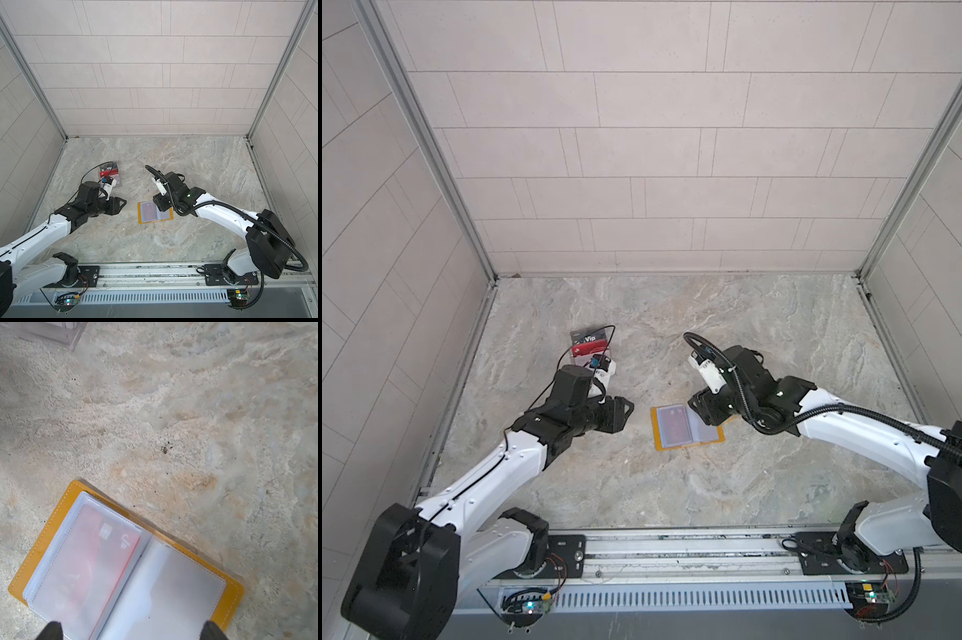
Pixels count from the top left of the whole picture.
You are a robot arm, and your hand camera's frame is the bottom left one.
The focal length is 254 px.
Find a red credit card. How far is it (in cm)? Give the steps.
Location: (90, 560)
Opposite edges: (55, 555), (116, 587)
Size in the image = sqrt((116 - 55)^2 + (587 - 555)^2) = 69 px
Actual size: about 5.5 cm
Distance from the camera = focal length * actual size / size in the image = 254 * 5.5 / 69 = 20.2 cm
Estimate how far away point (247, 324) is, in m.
0.24
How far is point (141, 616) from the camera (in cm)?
19.2
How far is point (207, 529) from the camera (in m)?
0.21
